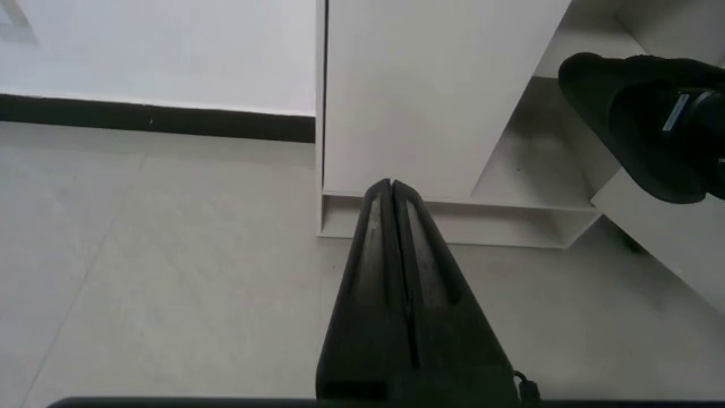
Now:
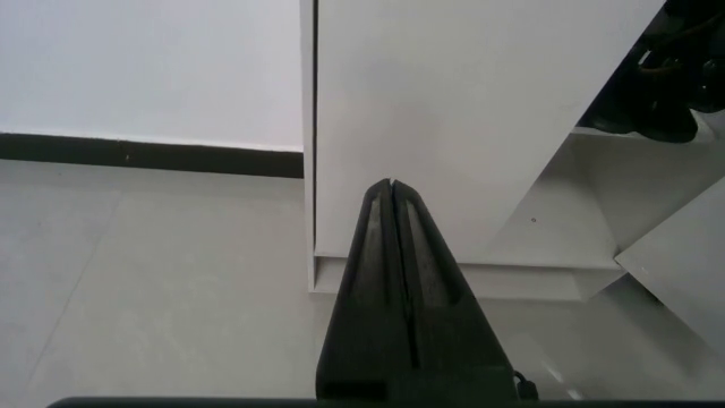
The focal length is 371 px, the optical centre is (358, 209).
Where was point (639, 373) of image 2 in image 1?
[613, 308]
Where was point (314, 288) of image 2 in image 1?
[321, 231]
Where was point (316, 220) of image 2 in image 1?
[327, 155]
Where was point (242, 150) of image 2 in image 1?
[256, 114]
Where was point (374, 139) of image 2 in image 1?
[377, 73]
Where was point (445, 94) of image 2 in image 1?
[434, 30]
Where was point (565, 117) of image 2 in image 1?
[533, 51]
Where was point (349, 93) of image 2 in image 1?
[357, 28]
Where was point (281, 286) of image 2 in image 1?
[292, 232]
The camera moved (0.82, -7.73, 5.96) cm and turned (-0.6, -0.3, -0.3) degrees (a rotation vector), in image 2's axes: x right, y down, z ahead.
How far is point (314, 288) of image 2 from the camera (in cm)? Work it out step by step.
In image 1: (321, 231)
Lens distortion: small
Corrected for the turn = (321, 231) rotated by (0.6, 0.3, 0.3) degrees = (323, 227)
Parallax in y = 227 - 288 = -61 px
Pixels from centre = 227 - 209 = 18 px
Depth = (focal length * move down - pixels from centre * move ahead) / parallax = (371 * (-7.73) - 18 * 5.96) / (-61) = (-2867.83 - 107.28) / (-61) = -2975.11 / (-61) = 48.8 cm
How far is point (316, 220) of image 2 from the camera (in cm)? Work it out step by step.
In image 1: (327, 155)
Lens distortion: small
Corrected for the turn = (327, 155) rotated by (0.6, 0.3, 0.3) degrees = (329, 151)
Parallax in y = 151 - 220 = -69 px
Pixels from centre = 151 - 209 = -58 px
Depth = (focal length * move down - pixels from centre * move ahead) / parallax = (371 * (-7.73) - (-58) * 5.96) / (-69) = (-2867.83 - (-345.68)) / (-69) = -2522.15 / (-69) = 36.6 cm
